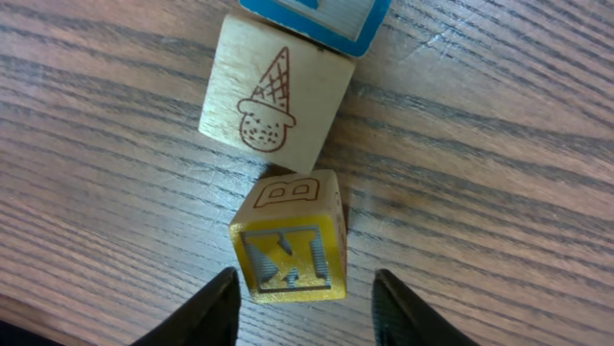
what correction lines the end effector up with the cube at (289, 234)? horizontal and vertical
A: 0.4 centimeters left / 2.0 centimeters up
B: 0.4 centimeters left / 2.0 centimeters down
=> A
